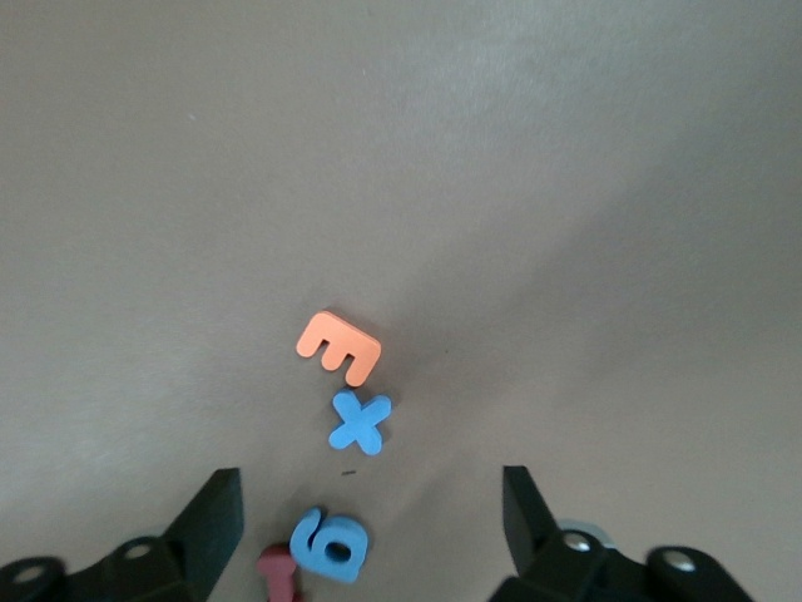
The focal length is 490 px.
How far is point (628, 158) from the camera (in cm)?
19.7
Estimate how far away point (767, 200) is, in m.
0.199
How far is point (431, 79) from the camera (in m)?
0.194
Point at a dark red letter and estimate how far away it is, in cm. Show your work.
Position in the image: (278, 571)
Opposite edges: (264, 578), (295, 571)
Span in the image = √((295 − 264)² + (578 − 571)²) = 32 px
Real span ≈ 1.4 cm
Depth = focal length × real span / span in the image = 490 × 1.4 / 32 = 21.4 cm
